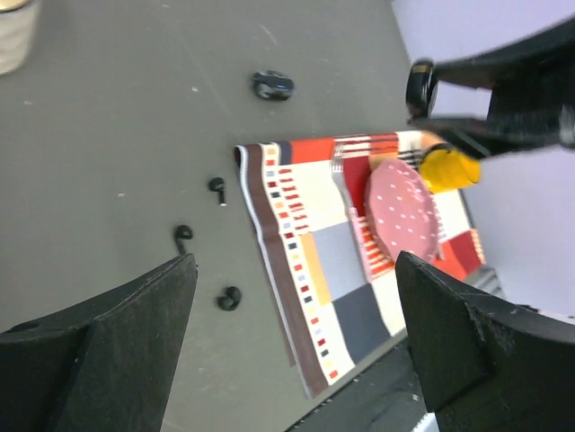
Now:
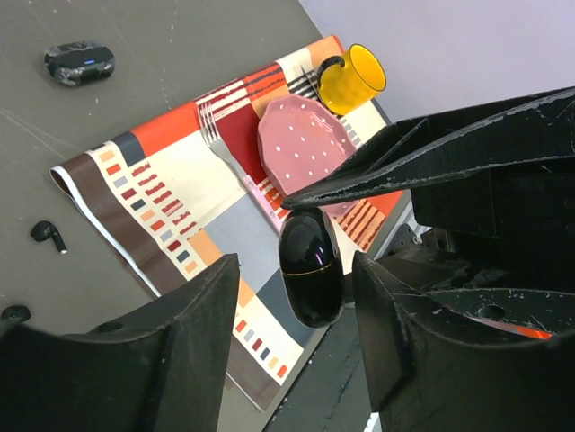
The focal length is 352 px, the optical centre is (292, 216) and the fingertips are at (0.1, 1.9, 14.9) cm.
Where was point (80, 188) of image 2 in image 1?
[247, 166]
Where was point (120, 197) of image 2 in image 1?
[266, 184]
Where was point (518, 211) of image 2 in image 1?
out of view
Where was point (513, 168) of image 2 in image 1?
out of view
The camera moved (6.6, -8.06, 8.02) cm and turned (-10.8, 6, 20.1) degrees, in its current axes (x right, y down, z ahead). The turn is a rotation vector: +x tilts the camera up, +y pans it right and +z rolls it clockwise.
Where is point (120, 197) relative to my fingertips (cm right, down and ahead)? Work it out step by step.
In image 1: (266, 184)
Lens distortion: small
Without the rotation = (266, 184) rotated by (10.8, -6, -20.1) degrees = (206, 134)
Parallax in x = 206 − 120 = 86 px
Pixels from centre = 206 − 292 = -86 px
Depth = (focal length × move right − pixels from centre × move ahead) ÷ parallax = (352 × 6.6 − (-86) × 8.02) ÷ 86 = (2323.2 − (-689.72)) ÷ 86 = 3012.92 ÷ 86 = 35.0 cm
Right of the camera = (x − centre x) × depth ÷ focal length = (120 − 292) × 35.0 ÷ 352 = -17.1 cm
Down from the camera = (y − centre y) × depth ÷ focal length = (197 − 216) × 35.0 ÷ 352 = -1.9 cm
From the fingertips = (right, down, depth) − fingertips = (-17.1, -1.9, 35.0) − (0.1, 1.9, 14.9) = (-17.2, -3.8, 20.1) cm
Would closing now pinch that exact spot? no
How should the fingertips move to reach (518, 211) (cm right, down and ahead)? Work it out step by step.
In image 1: out of view, so can't triangulate
Estimated depth ≈ 14.5 cm
Right of the camera ≈ 9.5 cm
Down from the camera ≈ -0.2 cm
From the fingertips = (right, down, depth) − fingertips = (9.5, -0.2, 14.5) − (0.1, 1.9, 14.9) = (9.4, -2.1, -0.4) cm
Would closing now pinch that exact spot? no
